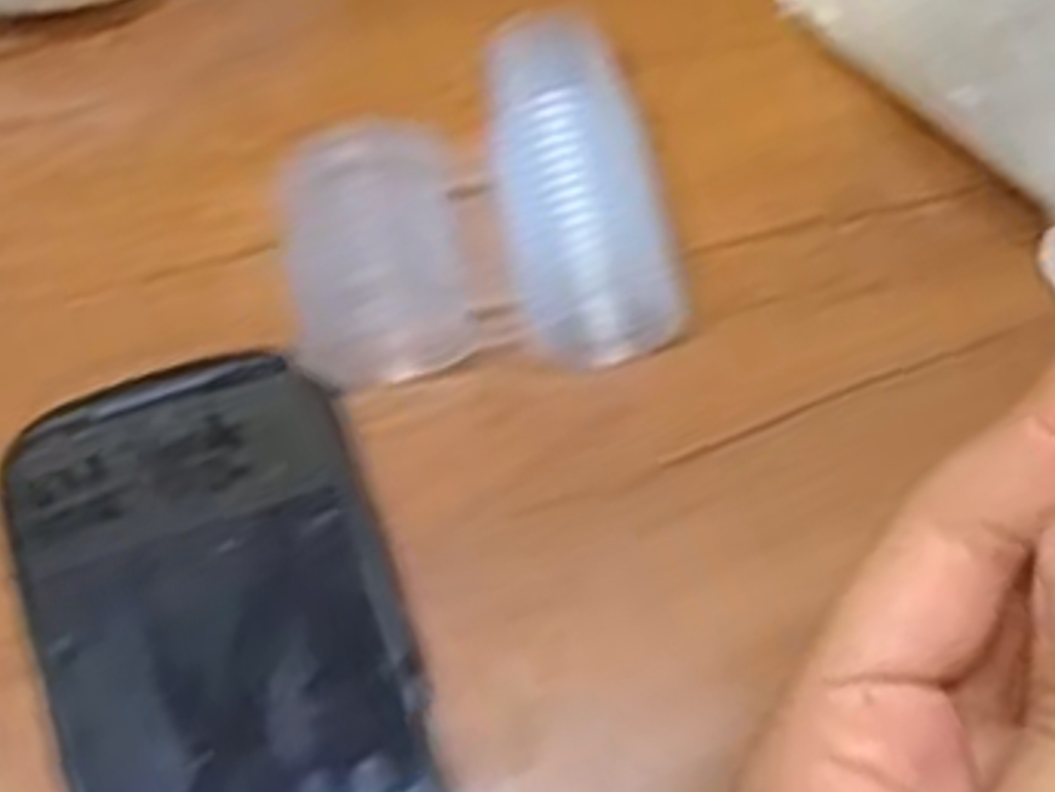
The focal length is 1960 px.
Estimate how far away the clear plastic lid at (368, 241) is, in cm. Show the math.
Edges: (380, 124), (380, 387)
True size ≈ 6.3 cm
Apparent size = 387 - 124 = 263 px
Depth = focal length · true size / apparent size = 1960 · 6.3 / 263 = 47.0 cm
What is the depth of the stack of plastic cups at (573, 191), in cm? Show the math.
Edges: (544, 18), (612, 367)
True size ≈ 8.7 cm
Apparent size = √((612 - 544)² + (367 - 18)²) = 356 px
Depth = focal length · true size / apparent size = 1960 · 8.7 / 356 = 47.9 cm
